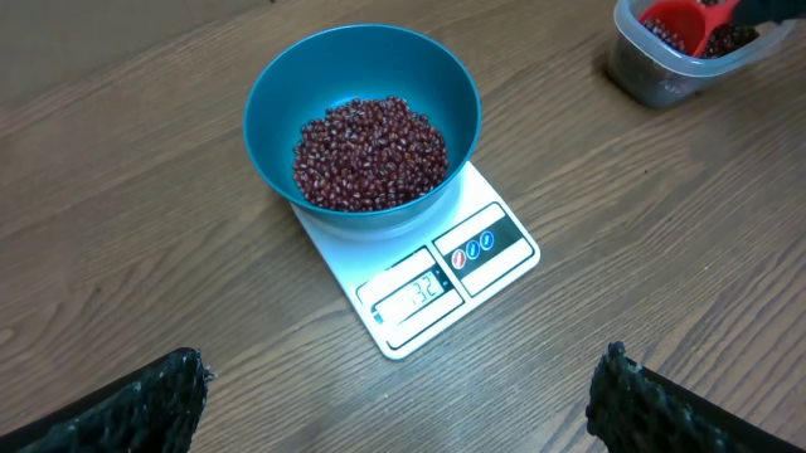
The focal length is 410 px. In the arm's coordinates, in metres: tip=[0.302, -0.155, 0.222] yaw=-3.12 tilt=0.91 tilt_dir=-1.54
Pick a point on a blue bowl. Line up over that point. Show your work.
Blue bowl: pixel (365, 61)
Going straight down, the gripper lands at: (404, 409)
Gap right in the picture ≈ -0.035 m
Gap up in the picture ≈ 0.266 m
Picture right, in the arm's axes = (cos(yaw), sin(yaw)) = (cos(-3.12), sin(-3.12)) = (-1.000, -0.022)
Picture up, in the arm's axes = (-sin(yaw), cos(yaw)) = (0.022, -1.000)
Move = gap right * picture right + gap up * picture up = -0.035 * (-1.000, -0.022) + 0.266 * (0.022, -1.000) = (0.041, -0.265) m
New position = tip + move = (0.302, -0.155) + (0.041, -0.265) = (0.343, -0.420) m
Distance to move = sqrt(0.041^2 + (-0.265)^2) = 0.268 m
Already lined up (within 0.02 m)? 0.268 >= 0.02, so no
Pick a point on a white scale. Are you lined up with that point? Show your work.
White scale: pixel (421, 269)
Going straight down, the gripper lands at: (404, 409)
Gap right in the picture ≈ 0.012 m
Gap up in the picture ≈ 0.102 m
Picture right, in the arm's axes = (cos(yaw), sin(yaw)) = (cos(-3.12), sin(-3.12)) = (-1.000, -0.022)
Picture up, in the arm's axes = (-sin(yaw), cos(yaw)) = (0.022, -1.000)
Move = gap right * picture right + gap up * picture up = 0.012 * (-1.000, -0.022) + 0.102 * (0.022, -1.000) = (-0.010, -0.102) m
New position = tip + move = (0.302, -0.155) + (-0.010, -0.102) = (0.292, -0.257) m
Distance to move = sqrt((-0.010)^2 + (-0.102)^2) = 0.102 m
Lined up (within 0.02 m)? 0.102 >= 0.02, so no
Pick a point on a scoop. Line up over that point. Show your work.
Scoop: pixel (689, 19)
Going straight down, the gripper lands at: (404, 409)
Gap right in the picture ≈ 0.251 m
Gap up in the picture ≈ 0.317 m
Picture right, in the arm's axes = (cos(yaw), sin(yaw)) = (cos(-3.12), sin(-3.12)) = (-1.000, -0.022)
Picture up, in the arm's axes = (-sin(yaw), cos(yaw)) = (0.022, -1.000)
Move = gap right * picture right + gap up * picture up = 0.251 * (-1.000, -0.022) + 0.317 * (0.022, -1.000) = (-0.244, -0.323) m
New position = tip + move = (0.302, -0.155) + (-0.244, -0.323) = (0.058, -0.478) m
Distance to move = sqrt((-0.244)^2 + (-0.323)^2) = 0.405 m
Already lined up (within 0.02 m)? 0.405 >= 0.02, so no
